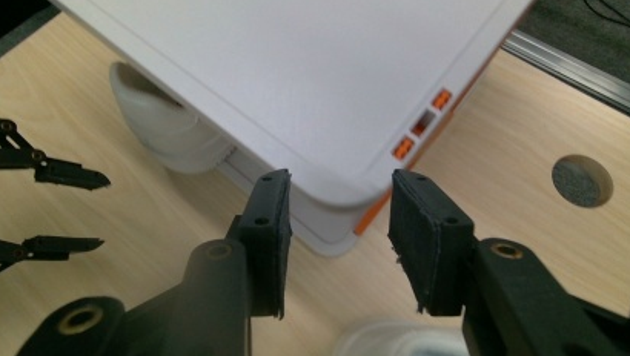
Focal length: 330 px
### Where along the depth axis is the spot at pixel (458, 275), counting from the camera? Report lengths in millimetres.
75mm

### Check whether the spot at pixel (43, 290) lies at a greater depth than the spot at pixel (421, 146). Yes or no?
yes

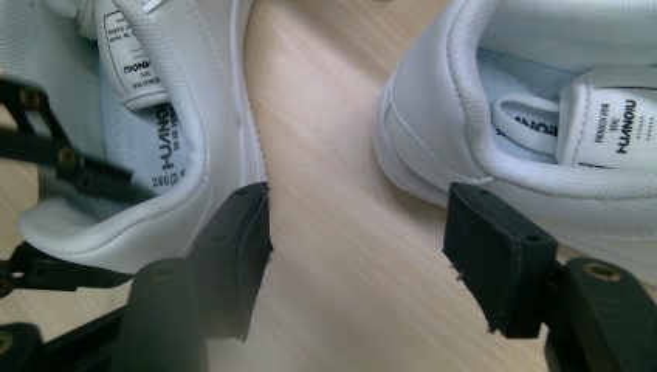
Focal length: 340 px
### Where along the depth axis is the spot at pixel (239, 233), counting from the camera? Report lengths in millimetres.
78mm

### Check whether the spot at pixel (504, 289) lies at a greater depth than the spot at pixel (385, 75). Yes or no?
no

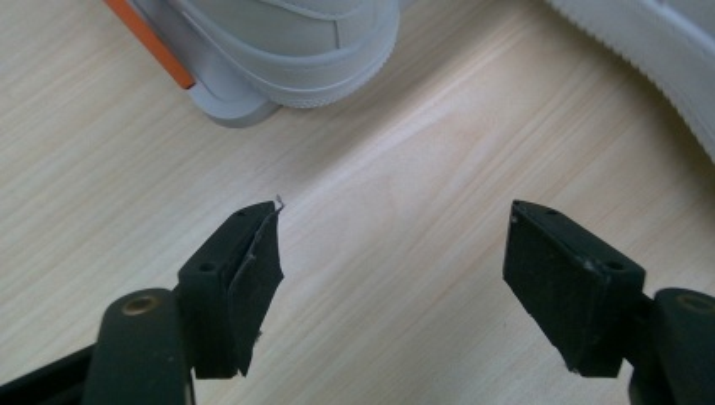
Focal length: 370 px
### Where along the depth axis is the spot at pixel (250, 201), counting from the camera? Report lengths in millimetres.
186mm

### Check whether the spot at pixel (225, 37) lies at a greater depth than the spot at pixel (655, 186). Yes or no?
no

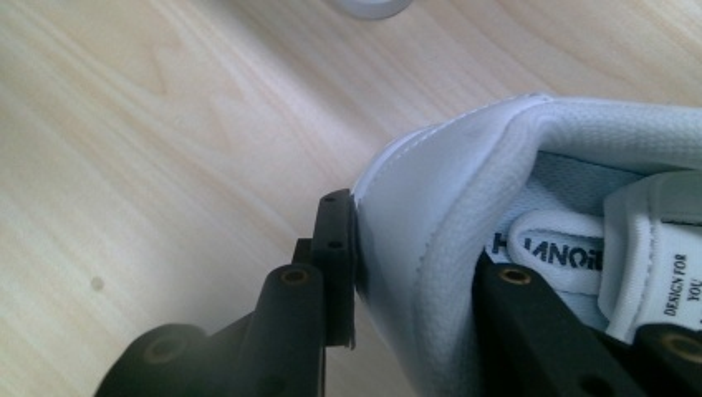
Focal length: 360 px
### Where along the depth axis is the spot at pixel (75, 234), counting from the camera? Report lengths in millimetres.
166mm

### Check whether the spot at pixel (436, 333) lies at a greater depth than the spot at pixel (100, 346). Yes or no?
no

